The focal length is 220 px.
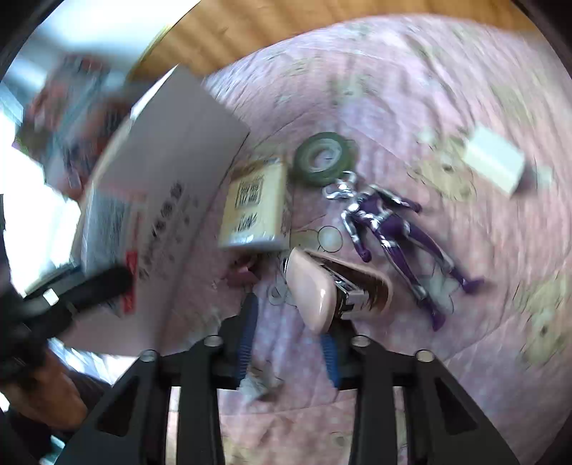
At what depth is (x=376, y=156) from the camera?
15.4 centimetres

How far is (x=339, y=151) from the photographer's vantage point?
16.6cm

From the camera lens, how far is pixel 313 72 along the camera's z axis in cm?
24.1

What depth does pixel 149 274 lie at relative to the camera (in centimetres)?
18.6

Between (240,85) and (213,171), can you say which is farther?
(240,85)

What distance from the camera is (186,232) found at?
0.215 meters

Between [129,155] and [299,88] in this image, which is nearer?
[129,155]

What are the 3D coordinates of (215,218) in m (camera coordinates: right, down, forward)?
(-0.076, -0.026, 0.229)

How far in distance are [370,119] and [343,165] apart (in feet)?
0.195

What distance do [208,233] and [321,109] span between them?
182mm

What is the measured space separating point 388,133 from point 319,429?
232mm

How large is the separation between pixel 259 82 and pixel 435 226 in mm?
359

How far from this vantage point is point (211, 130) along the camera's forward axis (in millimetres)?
209

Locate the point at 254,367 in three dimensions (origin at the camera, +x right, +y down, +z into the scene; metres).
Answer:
(-0.024, 0.097, 0.150)

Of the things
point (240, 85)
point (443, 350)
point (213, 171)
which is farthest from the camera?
point (240, 85)

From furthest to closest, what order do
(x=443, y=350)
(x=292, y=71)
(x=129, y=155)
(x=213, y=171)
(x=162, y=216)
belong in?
(x=292, y=71) > (x=213, y=171) > (x=162, y=216) > (x=129, y=155) > (x=443, y=350)

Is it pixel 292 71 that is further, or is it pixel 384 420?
pixel 292 71

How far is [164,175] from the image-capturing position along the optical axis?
179 millimetres

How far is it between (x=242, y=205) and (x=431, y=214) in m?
0.137

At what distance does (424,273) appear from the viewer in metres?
0.113

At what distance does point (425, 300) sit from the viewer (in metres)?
0.107

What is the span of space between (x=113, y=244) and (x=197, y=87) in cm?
18.2

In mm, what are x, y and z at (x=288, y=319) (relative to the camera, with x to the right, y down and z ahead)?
(2, 55, 151)
